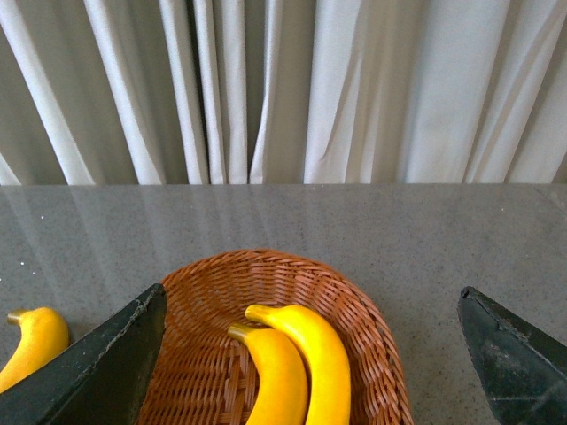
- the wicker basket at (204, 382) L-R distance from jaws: Left 80 millimetres.
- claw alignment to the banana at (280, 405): Left 11 millimetres, down 173 millimetres.
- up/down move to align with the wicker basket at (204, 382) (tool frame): Down 217 millimetres.
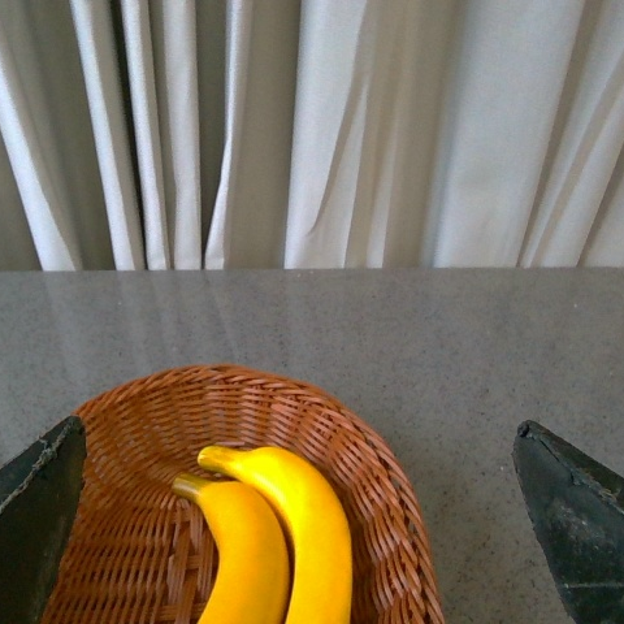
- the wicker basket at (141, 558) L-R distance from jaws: Left 80 millimetres.
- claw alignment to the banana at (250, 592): Left 12 millimetres, down 173 millimetres.
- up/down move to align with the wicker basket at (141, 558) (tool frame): Down 218 millimetres.
